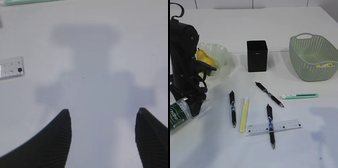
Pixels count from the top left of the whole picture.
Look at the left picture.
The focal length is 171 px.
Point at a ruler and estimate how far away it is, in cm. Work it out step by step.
Position in the image: (6, 68)
Endpoints: (4, 58), (8, 78)
Apparent span = √((8 - 4)² + (78 - 58)²) = 20 px
Physical span ≈ 3.0 cm
Distance = focal length · physical span / apparent span = 171 · 3.0 / 20 = 25.6 cm
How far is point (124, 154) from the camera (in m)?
0.222
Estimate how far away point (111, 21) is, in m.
0.248
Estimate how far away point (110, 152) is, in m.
0.224
